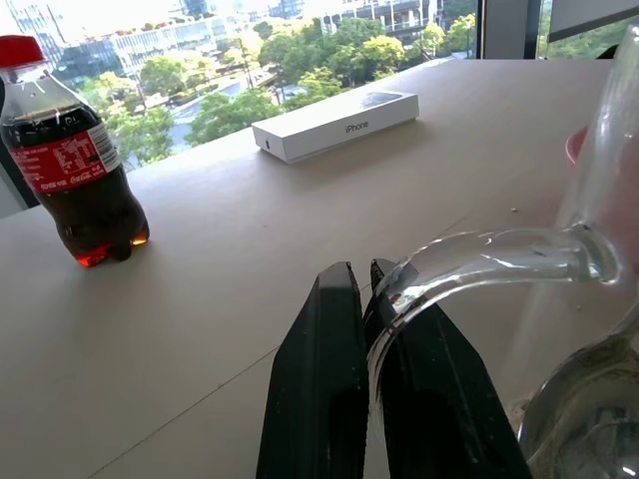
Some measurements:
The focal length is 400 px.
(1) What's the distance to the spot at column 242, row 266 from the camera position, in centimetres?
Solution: Estimated at 29.7 centimetres.
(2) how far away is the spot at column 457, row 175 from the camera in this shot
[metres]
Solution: Roughly 0.361 metres from the viewpoint.
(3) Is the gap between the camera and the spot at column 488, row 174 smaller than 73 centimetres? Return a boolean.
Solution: true
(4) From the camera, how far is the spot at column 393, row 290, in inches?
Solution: Roughly 3.0 inches.
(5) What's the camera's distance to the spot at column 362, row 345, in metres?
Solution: 0.066 metres or so.
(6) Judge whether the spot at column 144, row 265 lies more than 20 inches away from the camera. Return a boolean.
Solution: false
